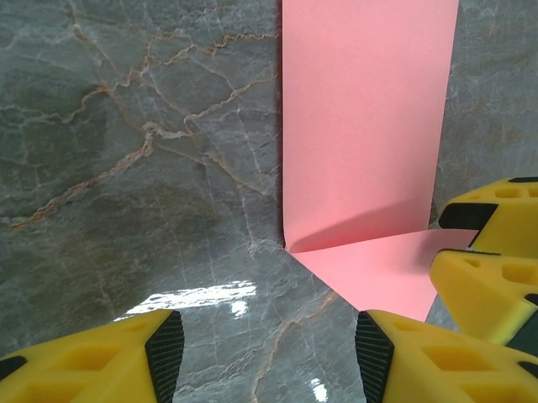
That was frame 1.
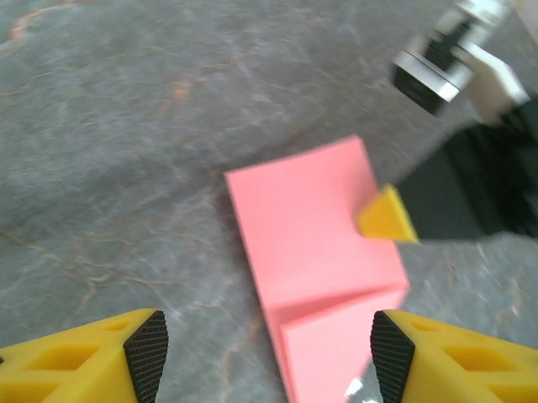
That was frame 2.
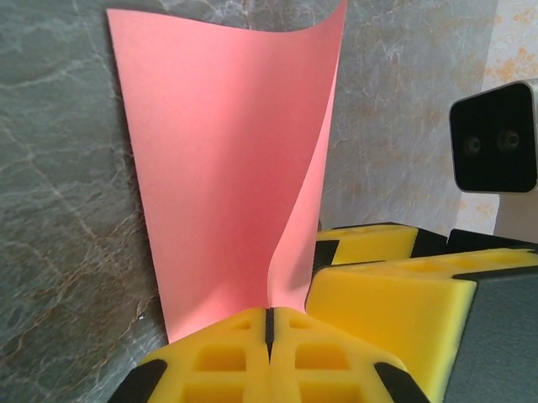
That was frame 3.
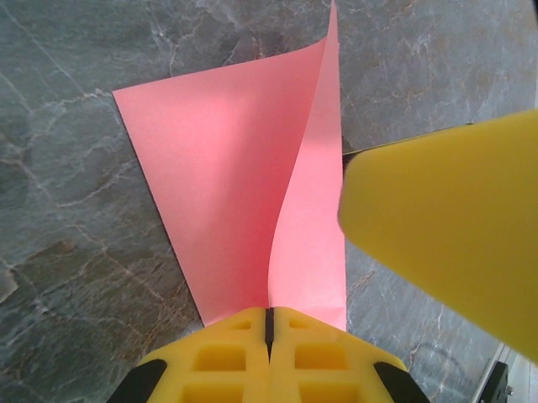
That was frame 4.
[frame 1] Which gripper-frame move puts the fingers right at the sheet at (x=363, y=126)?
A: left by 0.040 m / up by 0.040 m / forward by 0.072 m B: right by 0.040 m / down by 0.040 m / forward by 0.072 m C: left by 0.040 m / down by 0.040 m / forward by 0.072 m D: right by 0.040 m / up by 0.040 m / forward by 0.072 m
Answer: D
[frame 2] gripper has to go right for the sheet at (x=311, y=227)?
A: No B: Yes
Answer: B
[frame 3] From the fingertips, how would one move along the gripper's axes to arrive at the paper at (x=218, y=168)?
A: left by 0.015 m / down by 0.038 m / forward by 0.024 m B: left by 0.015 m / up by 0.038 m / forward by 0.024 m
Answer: B
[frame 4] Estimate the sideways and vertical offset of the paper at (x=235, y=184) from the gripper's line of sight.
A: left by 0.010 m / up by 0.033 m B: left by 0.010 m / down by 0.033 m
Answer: A
